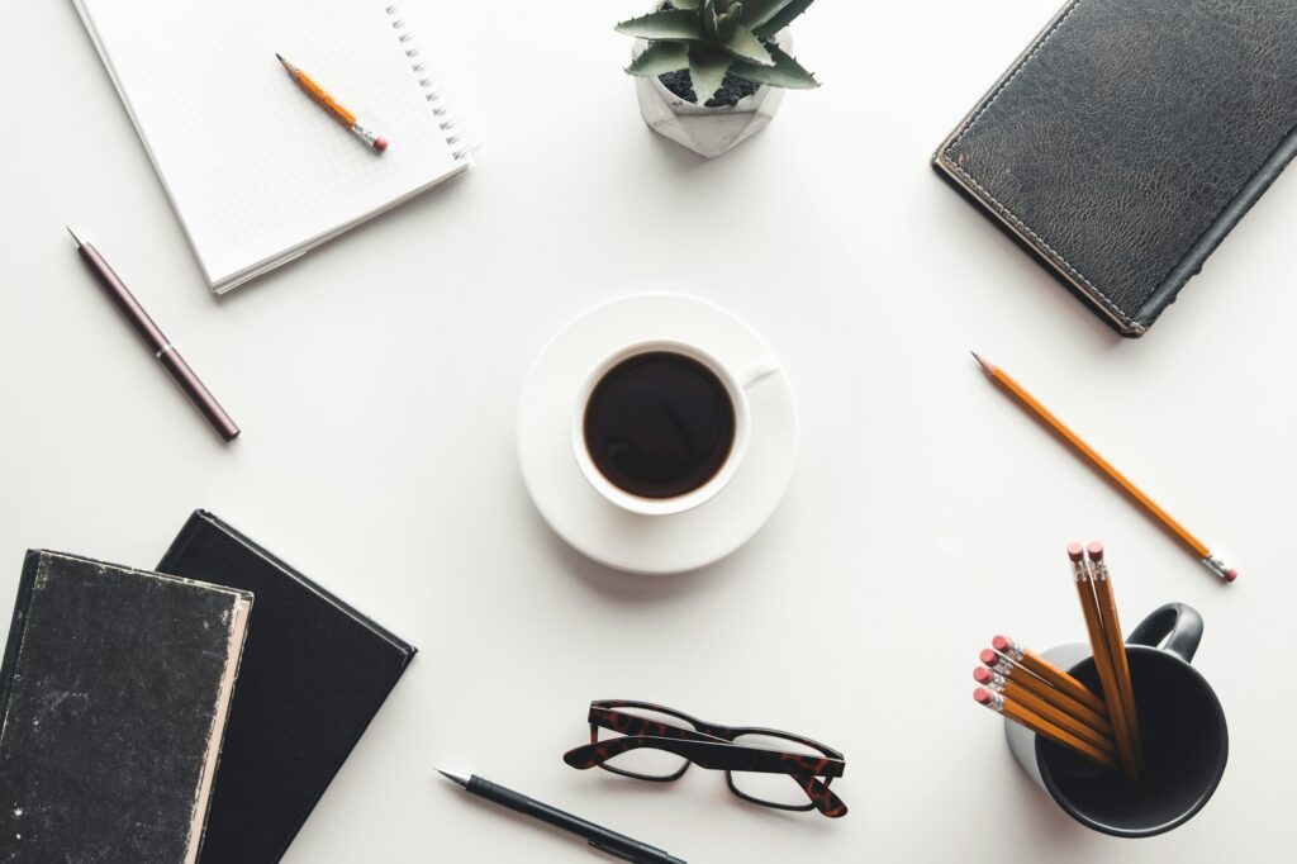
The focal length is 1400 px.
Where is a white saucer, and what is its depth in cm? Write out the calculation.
Pixel: (595, 508)
Endpoints: (573, 322), (727, 552)
Size in pixels = sqrt((727 - 573)^2 + (552 - 322)^2) = 277 px
Actual size: about 14.6 cm
Depth = focal length * actual size / size in pixels = 1400 * 14.6 / 277 = 73.8 cm
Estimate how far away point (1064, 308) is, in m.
0.77
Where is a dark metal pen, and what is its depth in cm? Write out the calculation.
Pixel: (156, 340)
Endpoints: (67, 228), (233, 438)
Size in pixels = sqrt((233 - 67)^2 + (438 - 228)^2) = 268 px
Actual size: about 14.6 cm
Depth = focal length * actual size / size in pixels = 1400 * 14.6 / 268 = 76.3 cm
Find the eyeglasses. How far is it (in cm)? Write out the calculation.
Pixel: (711, 749)
Endpoints: (592, 731), (841, 774)
Size in pixels = sqrt((841 - 592)^2 + (774 - 731)^2) = 253 px
Actual size: about 13.6 cm
Depth = focal length * actual size / size in pixels = 1400 * 13.6 / 253 = 75.3 cm
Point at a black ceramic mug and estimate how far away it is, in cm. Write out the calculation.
Pixel: (1160, 727)
Endpoints: (1091, 826), (1200, 616)
Size in pixels = sqrt((1200 - 1091)^2 + (826 - 616)^2) = 237 px
Actual size: about 11.8 cm
Depth = focal length * actual size / size in pixels = 1400 * 11.8 / 237 = 69.7 cm
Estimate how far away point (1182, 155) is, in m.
0.74
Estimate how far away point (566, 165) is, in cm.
77.1
